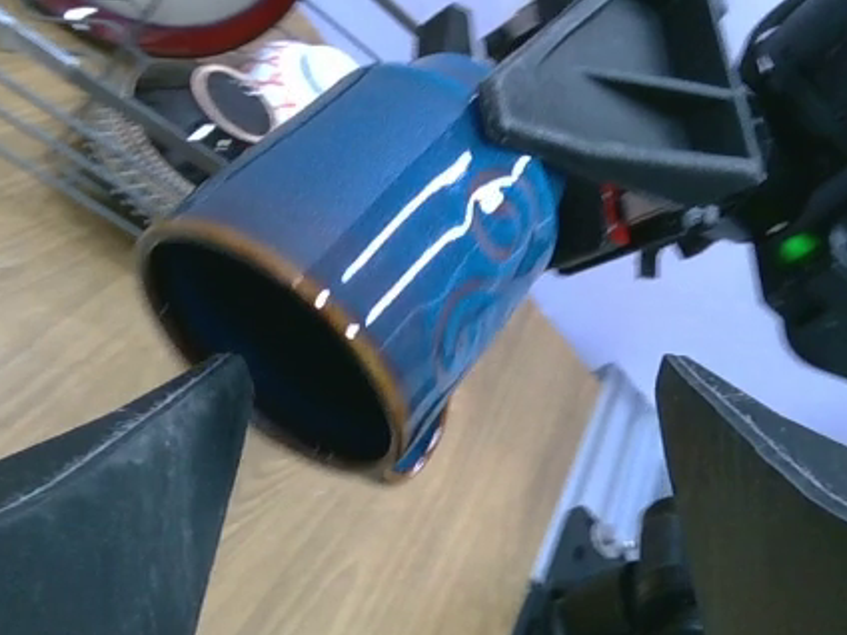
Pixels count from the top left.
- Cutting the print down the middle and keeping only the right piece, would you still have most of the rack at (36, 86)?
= no
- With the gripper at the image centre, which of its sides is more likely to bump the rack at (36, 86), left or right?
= left
